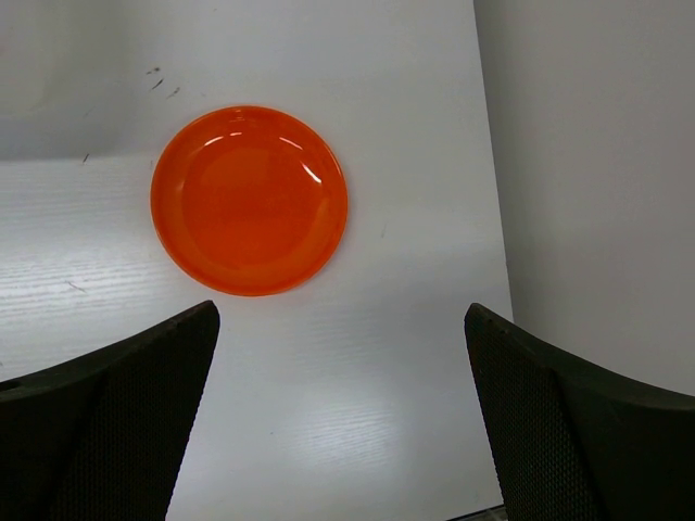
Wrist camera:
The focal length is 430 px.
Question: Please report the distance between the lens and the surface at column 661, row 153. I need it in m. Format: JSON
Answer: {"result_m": 0.275}

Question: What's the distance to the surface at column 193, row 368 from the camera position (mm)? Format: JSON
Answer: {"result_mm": 127}

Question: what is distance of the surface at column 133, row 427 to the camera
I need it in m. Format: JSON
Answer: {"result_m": 0.093}

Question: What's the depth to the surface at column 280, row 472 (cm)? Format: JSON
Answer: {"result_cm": 34.6}

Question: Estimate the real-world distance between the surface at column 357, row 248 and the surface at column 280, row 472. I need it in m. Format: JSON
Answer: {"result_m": 0.196}

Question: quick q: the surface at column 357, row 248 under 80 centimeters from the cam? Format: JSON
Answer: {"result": true}

